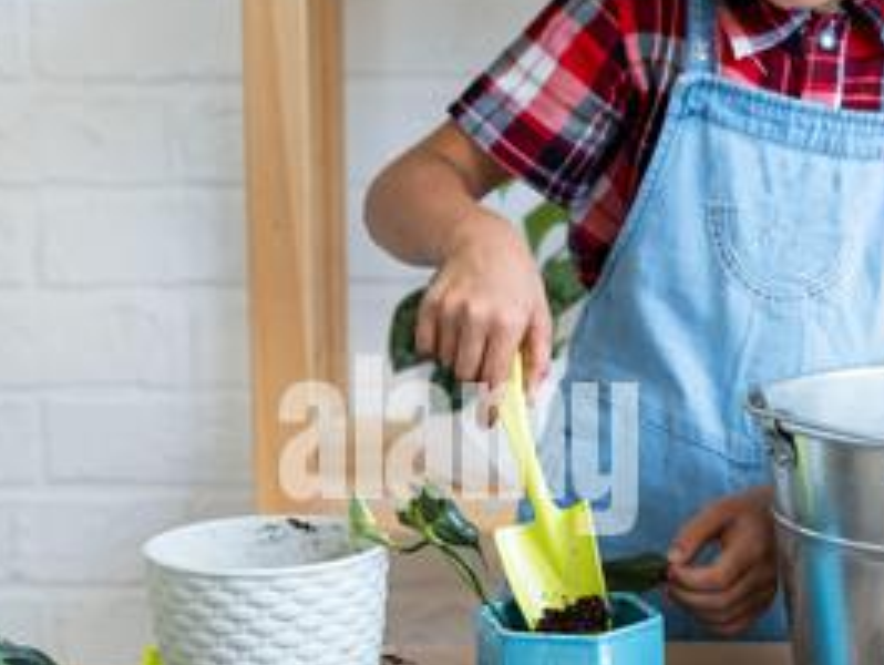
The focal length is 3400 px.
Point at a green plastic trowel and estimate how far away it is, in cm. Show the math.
Pixel: (553, 533)
Edges: (516, 357), (563, 610)
Size in pixels = sqrt((563 - 516)^2 + (610 - 357)^2) = 257 px
Physical size: about 16.3 cm
Depth = focal length * physical size / size in pixels = 3400 * 16.3 / 257 = 215.6 cm
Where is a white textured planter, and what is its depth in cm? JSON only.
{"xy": [270, 643], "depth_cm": 207.9}
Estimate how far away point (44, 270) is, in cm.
349.0
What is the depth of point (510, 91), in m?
2.613
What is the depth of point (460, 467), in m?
3.370
